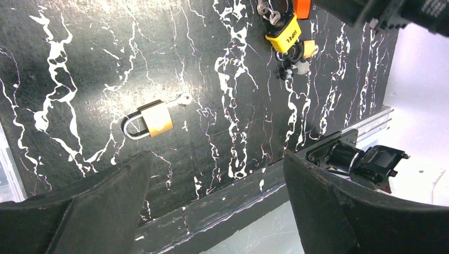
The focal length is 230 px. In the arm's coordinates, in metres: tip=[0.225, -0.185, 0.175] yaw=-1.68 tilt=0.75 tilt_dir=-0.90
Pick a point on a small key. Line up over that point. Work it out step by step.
Small key: at (183, 98)
Spot straight below the gripper: (143, 101)
Error right in the image: about 0.052 m
Error up in the image: about -0.003 m
Image right, in the arm's axes = (cos(yaw), sin(yaw)) = (cos(-1.68), sin(-1.68)) = (-0.109, -0.994)
Image up, in the arm's axes = (-sin(yaw), cos(yaw)) = (0.994, -0.109)
Move = error right * image right + error up * image up = 0.052 * (-0.109, -0.994) + (-0.003) * (0.994, -0.109) = (-0.009, -0.051) m
New position = tip + move = (0.225, -0.185) + (-0.009, -0.051) = (0.216, -0.236) m
Distance to move = sqrt((-0.009)^2 + (-0.051)^2) = 0.052 m
Lined up before the move (within 0.02 m)? 0.052 >= 0.02, so no
